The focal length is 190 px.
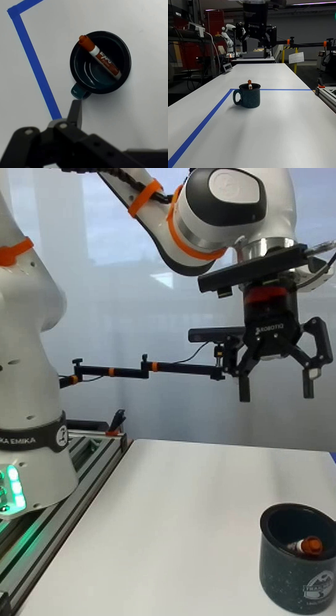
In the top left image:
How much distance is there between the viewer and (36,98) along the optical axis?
0.457 meters

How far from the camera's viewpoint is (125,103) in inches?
15.52

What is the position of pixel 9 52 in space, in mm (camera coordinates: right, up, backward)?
(-178, 77, -476)

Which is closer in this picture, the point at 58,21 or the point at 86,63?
the point at 86,63

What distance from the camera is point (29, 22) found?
1.503 feet

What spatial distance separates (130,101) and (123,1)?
0.680 feet

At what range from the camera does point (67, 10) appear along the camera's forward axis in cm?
42.9

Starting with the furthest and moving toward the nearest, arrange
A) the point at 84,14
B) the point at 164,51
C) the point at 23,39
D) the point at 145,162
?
the point at 23,39
the point at 84,14
the point at 164,51
the point at 145,162

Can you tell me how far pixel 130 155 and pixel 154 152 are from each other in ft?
0.043

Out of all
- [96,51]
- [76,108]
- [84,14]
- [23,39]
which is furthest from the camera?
[23,39]

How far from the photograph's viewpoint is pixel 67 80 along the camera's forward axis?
433mm

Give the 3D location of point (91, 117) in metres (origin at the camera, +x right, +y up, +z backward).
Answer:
(0.017, -0.074, -0.417)

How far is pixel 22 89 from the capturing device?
468 millimetres

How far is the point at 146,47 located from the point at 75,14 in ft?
0.557

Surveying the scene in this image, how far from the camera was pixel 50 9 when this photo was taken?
1.450 ft

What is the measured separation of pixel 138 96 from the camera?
0.387 m

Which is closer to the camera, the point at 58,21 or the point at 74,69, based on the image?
the point at 74,69

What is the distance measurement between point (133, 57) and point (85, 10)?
146 mm

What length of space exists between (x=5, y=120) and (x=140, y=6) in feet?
1.326

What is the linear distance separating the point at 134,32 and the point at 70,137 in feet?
1.085

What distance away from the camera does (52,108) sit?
44.5 centimetres

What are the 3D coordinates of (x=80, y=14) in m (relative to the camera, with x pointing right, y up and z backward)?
(-0.006, 0.152, -0.420)

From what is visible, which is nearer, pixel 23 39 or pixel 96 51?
pixel 96 51
